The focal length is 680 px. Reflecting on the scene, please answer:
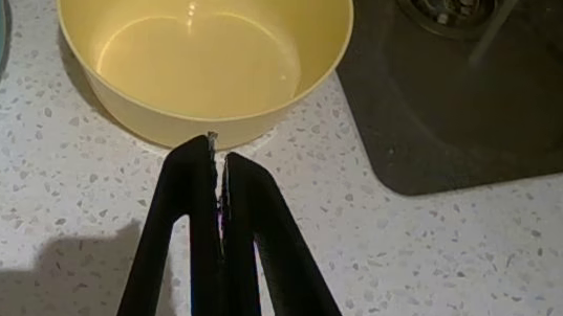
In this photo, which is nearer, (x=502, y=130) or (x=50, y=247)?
(x=50, y=247)

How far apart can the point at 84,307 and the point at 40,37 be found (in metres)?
0.136

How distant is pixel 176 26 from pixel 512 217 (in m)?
0.177

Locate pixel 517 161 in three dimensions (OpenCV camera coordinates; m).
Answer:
(0.107, 0.002, 0.348)

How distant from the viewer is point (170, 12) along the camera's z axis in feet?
1.113

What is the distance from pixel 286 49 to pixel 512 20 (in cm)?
13.1

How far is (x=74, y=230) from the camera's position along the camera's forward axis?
28.1 centimetres

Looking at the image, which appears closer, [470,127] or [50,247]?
[50,247]

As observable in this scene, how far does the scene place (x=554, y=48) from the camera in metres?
0.390

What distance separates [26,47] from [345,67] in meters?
0.157

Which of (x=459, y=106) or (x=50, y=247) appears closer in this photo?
(x=50, y=247)

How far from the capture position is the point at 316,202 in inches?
12.36

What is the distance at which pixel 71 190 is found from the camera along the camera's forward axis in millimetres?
289

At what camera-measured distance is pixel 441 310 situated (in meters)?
0.300

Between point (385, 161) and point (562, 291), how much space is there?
91mm

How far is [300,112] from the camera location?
0.337 metres

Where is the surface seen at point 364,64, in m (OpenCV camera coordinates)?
(0.039, -0.046, 0.358)

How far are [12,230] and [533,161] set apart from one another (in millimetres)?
241

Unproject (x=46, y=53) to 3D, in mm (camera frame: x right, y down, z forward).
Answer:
(-112, -50, 318)

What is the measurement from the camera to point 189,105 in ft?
1.045

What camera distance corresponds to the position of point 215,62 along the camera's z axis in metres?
0.331
